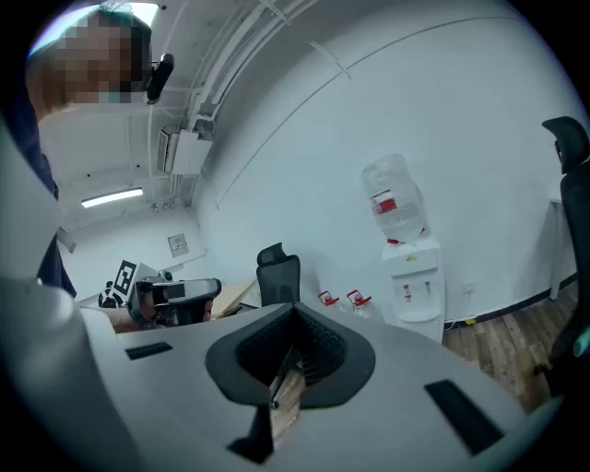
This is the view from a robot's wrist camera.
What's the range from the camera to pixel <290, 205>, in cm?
133.9 cm.
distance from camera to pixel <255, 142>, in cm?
143.4 cm.
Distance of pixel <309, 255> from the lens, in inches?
52.5 in.
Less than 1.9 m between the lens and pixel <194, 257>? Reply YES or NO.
NO.
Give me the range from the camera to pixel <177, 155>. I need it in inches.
62.2 in.
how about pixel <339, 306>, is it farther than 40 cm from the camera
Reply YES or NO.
YES.
